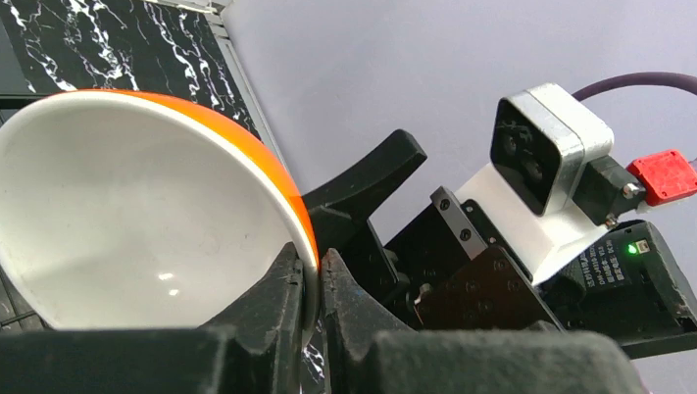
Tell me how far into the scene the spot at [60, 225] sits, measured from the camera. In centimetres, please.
Approx. 14.0 cm

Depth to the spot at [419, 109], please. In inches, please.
Approx. 27.8 in

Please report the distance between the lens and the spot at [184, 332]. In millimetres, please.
Approx. 33 mm

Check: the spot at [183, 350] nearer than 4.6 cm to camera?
Yes

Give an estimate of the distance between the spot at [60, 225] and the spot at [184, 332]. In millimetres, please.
Approx. 139 mm

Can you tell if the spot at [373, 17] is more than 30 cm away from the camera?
Yes

